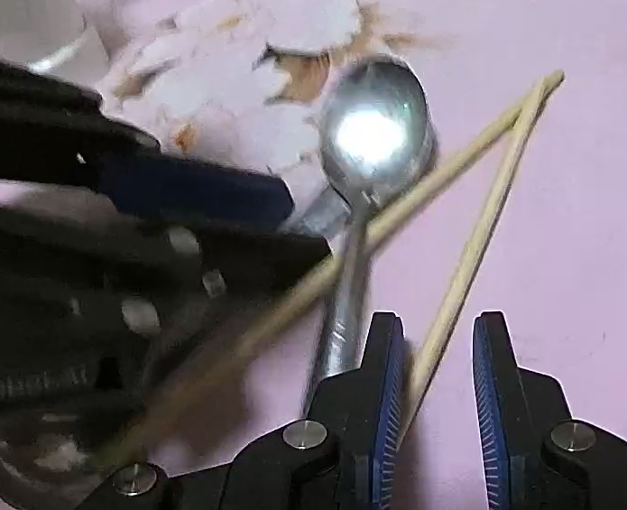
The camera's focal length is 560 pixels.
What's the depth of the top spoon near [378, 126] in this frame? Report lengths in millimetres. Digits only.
156
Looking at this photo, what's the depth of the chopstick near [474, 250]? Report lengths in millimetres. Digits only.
143
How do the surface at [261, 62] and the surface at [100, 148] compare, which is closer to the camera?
surface at [100, 148]
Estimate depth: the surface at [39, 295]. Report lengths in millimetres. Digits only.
87
